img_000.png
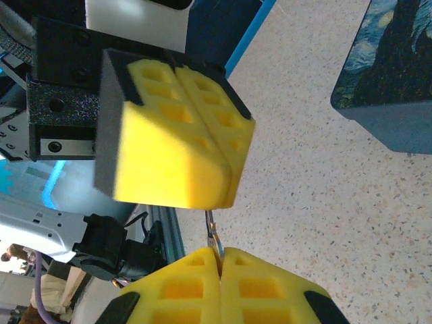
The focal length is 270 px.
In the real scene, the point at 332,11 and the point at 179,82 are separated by 36.2 cm, point to point.
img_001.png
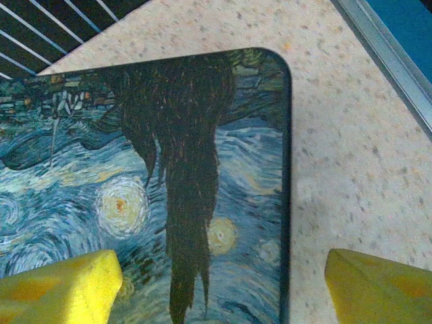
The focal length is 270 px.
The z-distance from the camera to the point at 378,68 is 15.1 cm.
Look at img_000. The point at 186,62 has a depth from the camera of 12.0 cm.
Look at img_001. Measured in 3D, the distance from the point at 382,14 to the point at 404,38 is 2.1 cm.
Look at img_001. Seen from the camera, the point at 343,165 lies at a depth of 14.5 cm.
